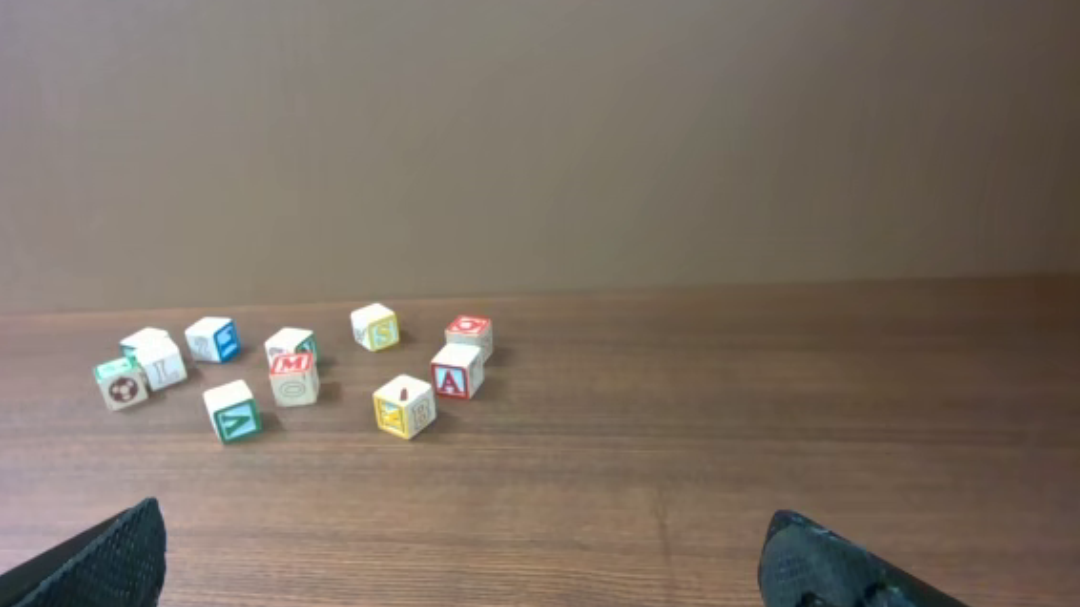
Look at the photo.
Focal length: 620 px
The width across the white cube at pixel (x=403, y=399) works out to 43 millimeters.
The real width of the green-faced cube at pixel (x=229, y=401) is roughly 31 millimeters.
